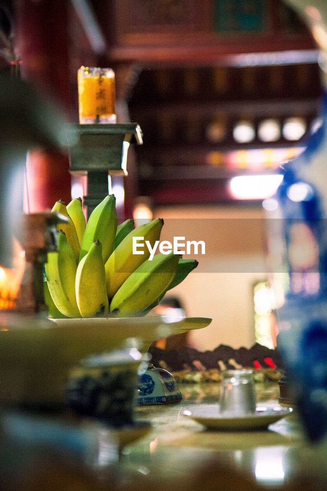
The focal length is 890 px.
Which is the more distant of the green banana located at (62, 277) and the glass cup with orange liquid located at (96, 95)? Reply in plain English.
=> Checking the green banana located at (62, 277) against the glass cup with orange liquid located at (96, 95), the farther from the camera turns out to be the glass cup with orange liquid.
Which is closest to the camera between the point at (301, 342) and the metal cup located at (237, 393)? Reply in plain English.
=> Comparing the point at (301, 342) with the metal cup located at (237, 393), the nearer to the camera is the point at (301, 342).
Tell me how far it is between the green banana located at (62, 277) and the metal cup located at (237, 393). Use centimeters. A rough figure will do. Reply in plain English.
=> Measured in 3D, the distance from the green banana located at (62, 277) to the metal cup located at (237, 393) is 35 centimeters.
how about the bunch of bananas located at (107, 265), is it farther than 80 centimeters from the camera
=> Yes.
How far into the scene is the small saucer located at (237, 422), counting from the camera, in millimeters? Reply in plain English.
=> The small saucer located at (237, 422) lies at roughly 1022 millimeters from the camera.
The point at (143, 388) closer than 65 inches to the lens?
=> Yes.
